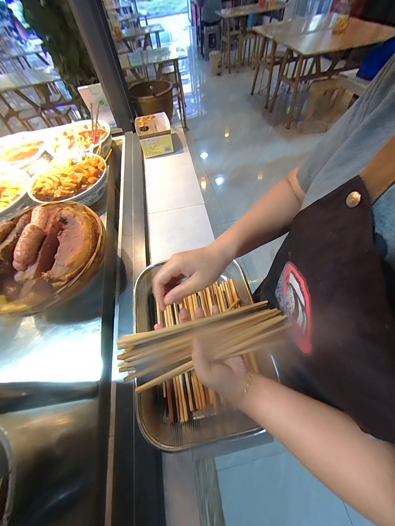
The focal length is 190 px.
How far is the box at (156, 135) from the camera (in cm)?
85.4
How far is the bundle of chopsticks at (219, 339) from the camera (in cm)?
29.8
